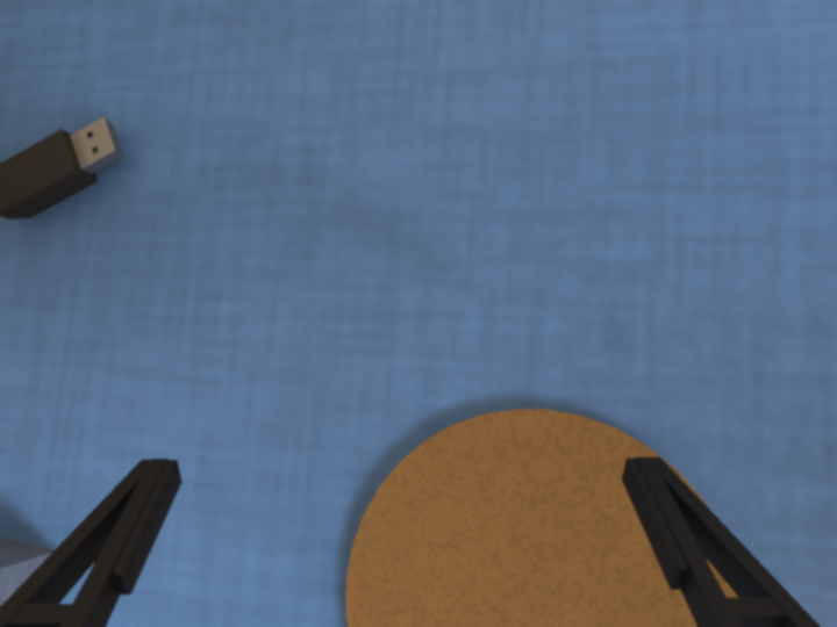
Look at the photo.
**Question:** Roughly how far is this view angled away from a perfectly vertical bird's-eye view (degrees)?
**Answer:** 14 deg

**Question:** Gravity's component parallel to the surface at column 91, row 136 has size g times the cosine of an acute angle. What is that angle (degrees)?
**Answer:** 90 deg

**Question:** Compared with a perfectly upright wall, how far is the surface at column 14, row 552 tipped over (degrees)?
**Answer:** 0 deg

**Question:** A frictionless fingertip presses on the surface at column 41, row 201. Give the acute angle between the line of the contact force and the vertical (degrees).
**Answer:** 90 deg

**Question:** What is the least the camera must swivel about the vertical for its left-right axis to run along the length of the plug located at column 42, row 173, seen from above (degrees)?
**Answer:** 24 deg

